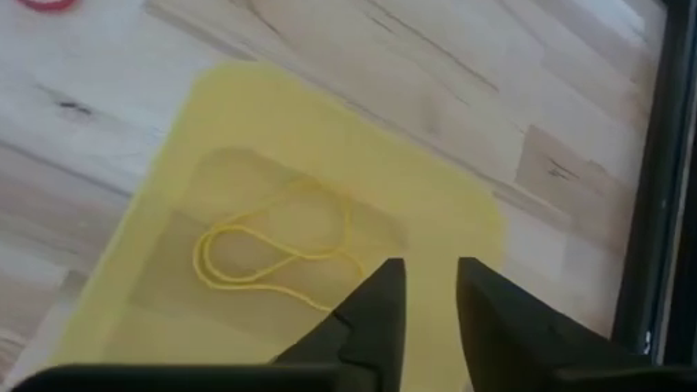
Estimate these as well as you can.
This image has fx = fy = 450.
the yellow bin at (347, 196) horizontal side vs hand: Left.
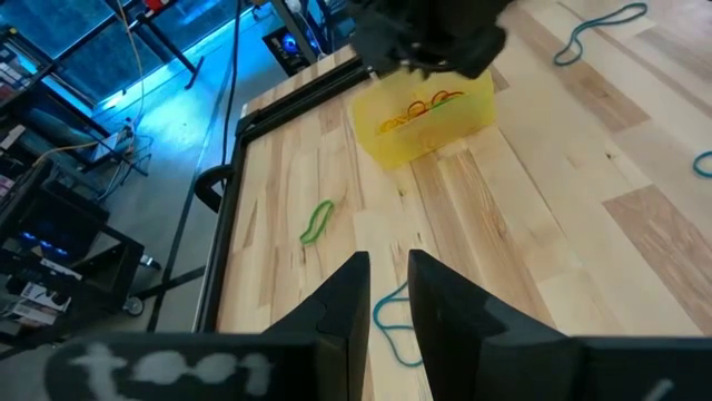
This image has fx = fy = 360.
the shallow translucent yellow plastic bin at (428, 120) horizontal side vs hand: Right.
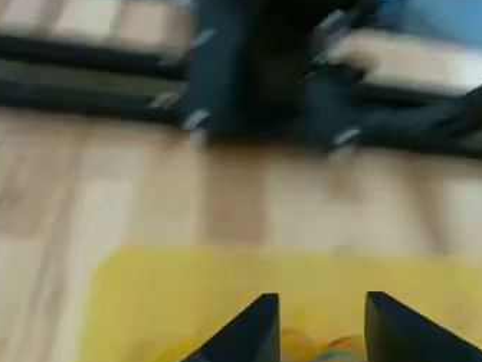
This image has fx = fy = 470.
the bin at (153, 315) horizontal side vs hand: Left.
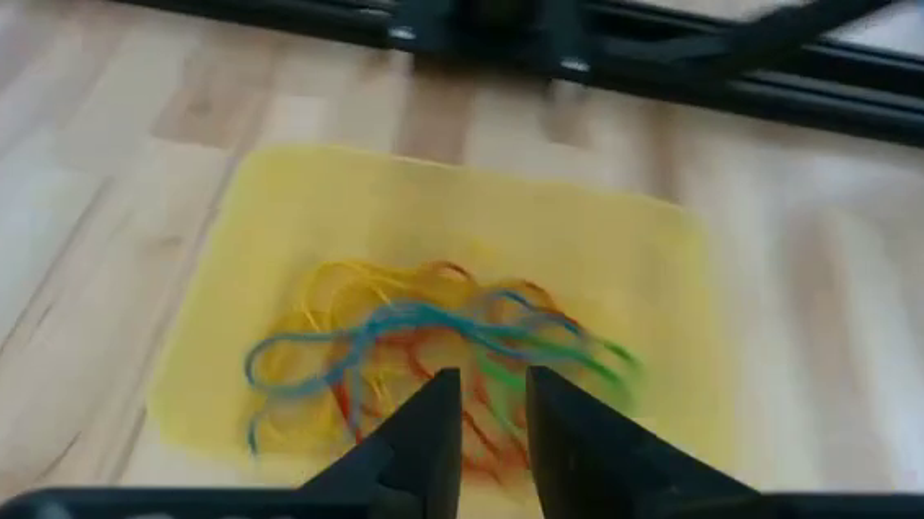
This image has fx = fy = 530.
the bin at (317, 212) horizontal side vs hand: Left.
